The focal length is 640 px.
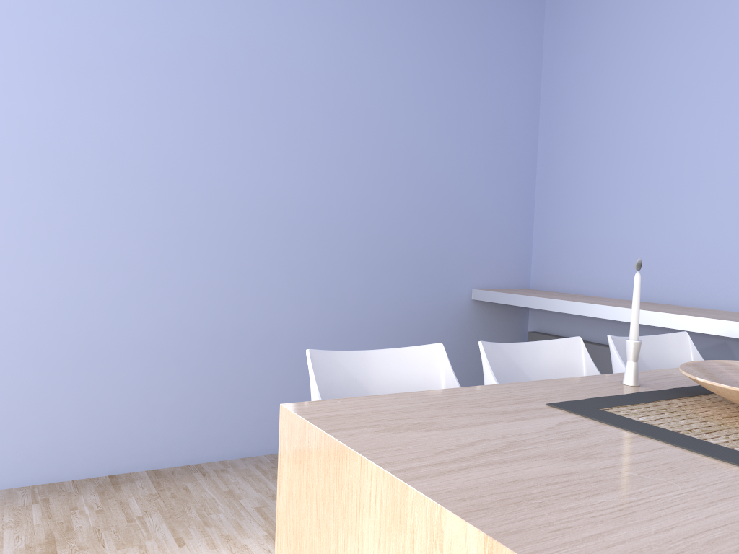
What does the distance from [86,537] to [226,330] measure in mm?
1097

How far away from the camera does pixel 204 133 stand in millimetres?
2963

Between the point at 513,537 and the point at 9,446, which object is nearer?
the point at 513,537

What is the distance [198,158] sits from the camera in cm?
296

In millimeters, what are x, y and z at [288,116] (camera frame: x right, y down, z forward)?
(-401, -792, 3159)

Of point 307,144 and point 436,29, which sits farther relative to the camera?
point 436,29

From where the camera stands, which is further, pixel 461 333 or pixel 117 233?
pixel 461 333

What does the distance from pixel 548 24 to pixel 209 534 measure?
3.38 m

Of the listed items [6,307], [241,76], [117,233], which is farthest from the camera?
[241,76]

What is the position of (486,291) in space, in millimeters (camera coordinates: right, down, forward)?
(671, 81, 3683)

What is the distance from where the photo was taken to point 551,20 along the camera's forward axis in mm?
3892

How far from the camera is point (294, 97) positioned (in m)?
3.17

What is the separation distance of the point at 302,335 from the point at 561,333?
5.15 ft

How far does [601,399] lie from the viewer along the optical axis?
1.54 m

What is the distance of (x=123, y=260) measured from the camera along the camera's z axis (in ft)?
9.26

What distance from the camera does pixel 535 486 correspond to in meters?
0.96

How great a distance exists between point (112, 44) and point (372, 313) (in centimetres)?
179

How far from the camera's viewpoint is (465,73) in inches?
144

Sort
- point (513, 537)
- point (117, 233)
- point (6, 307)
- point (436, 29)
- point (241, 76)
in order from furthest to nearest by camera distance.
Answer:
point (436, 29), point (241, 76), point (117, 233), point (6, 307), point (513, 537)

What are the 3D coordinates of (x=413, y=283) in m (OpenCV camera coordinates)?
(0.25, 0.03, 3.59)

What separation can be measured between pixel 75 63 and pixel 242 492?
1939 mm

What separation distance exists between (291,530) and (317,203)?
2.14 meters

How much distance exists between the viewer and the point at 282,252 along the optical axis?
3.19 meters
